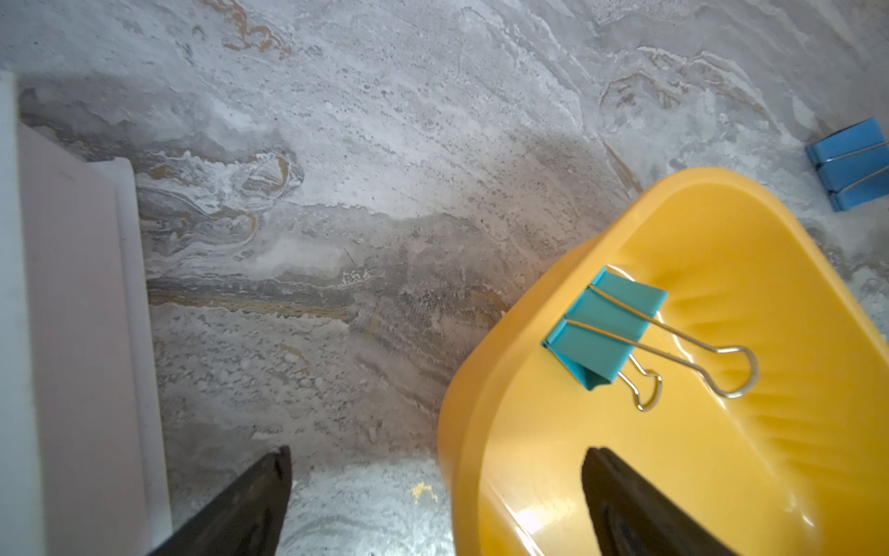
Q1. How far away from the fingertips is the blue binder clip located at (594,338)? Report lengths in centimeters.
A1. 8.1

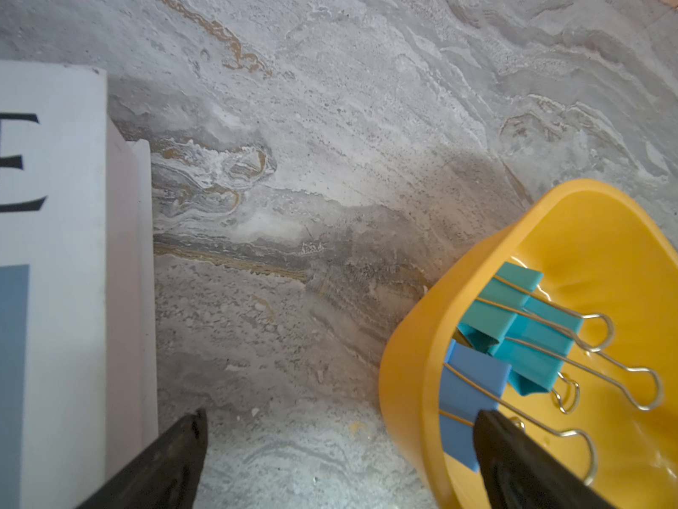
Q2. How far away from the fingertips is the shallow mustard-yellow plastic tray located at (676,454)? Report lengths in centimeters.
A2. 23.3

